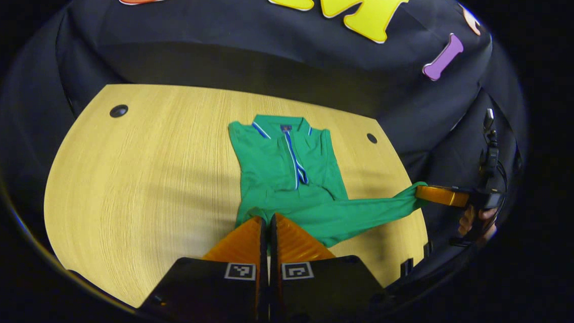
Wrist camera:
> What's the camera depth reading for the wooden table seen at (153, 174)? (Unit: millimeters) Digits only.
191
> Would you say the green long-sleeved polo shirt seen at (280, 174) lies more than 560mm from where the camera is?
no
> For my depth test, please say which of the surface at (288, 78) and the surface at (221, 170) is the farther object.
surface at (288, 78)
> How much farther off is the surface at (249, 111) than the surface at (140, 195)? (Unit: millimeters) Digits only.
155
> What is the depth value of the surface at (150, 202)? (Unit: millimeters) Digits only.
170
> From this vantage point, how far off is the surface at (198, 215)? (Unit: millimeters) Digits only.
193
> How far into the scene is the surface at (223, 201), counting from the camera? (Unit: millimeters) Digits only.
217
